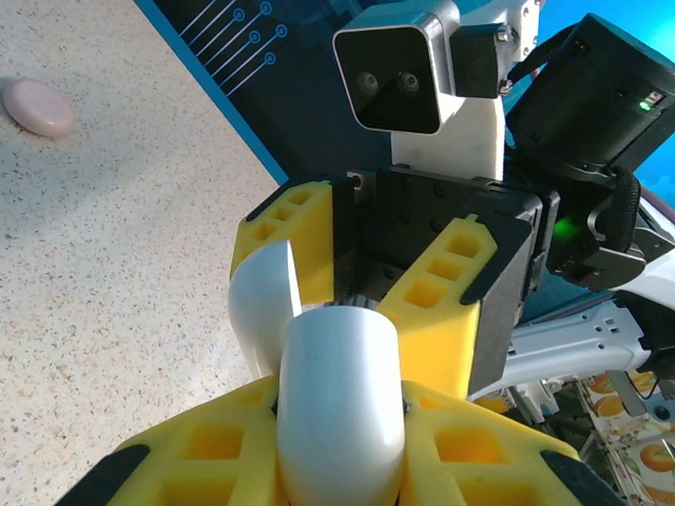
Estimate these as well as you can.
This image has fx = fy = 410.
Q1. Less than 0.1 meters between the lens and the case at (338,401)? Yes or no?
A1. Yes.

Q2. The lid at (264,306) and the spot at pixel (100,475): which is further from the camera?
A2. The lid at (264,306).

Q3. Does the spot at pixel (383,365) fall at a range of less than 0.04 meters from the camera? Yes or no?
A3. No.

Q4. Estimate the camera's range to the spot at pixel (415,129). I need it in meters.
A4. About 0.159 meters.

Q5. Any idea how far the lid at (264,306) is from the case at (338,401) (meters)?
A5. About 0.039 meters.

